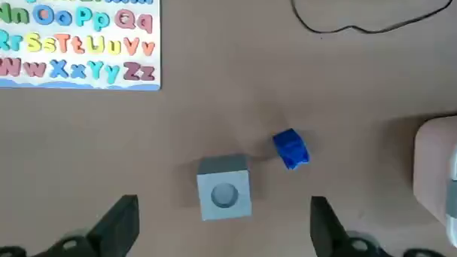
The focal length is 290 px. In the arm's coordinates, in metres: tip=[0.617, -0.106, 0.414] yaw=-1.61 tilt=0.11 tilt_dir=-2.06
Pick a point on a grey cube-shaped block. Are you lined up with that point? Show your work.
Grey cube-shaped block: pixel (223, 175)
Where the gripper would land: (220, 94)
Offset right in the image ≈ 0.001 m
Offset up in the image ≈ -0.133 m
Image right, in the arm's axes = (cos(yaw), sin(yaw)) = (cos(-1.61), sin(-1.61)) = (-0.039, -0.999)
Image up, in the arm's axes = (-sin(yaw), cos(yaw)) = (0.999, -0.039)
Move = offset right * image right + offset up * image up = 0.001 * (-0.039, -0.999) + (-0.133) * (0.999, -0.039) = (-0.133, 0.004) m
New position = tip + move = (0.617, -0.106) + (-0.133, 0.004) = (0.484, -0.102) m
Distance to move = sqrt((-0.133)^2 + 0.004^2) = 0.133 m
Lined up (within 0.02 m)? 0.133 >= 0.02, so no
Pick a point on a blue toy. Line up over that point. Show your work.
Blue toy: pixel (291, 149)
Where the gripper would land: (220, 94)
Offset right in the image ≈ 0.123 m
Offset up in the image ≈ -0.091 m
Image right, in the arm's axes = (cos(yaw), sin(yaw)) = (cos(-1.61), sin(-1.61)) = (-0.039, -0.999)
Image up, in the arm's axes = (-sin(yaw), cos(yaw)) = (0.999, -0.039)
Move = offset right * image right + offset up * image up = 0.123 * (-0.039, -0.999) + (-0.091) * (0.999, -0.039) = (-0.096, -0.119) m
New position = tip + move = (0.617, -0.106) + (-0.096, -0.119) = (0.521, -0.225) m
Distance to move = sqrt((-0.096)^2 + (-0.119)^2) = 0.153 m
Already lined up (within 0.02 m)? 0.153 >= 0.02, so no
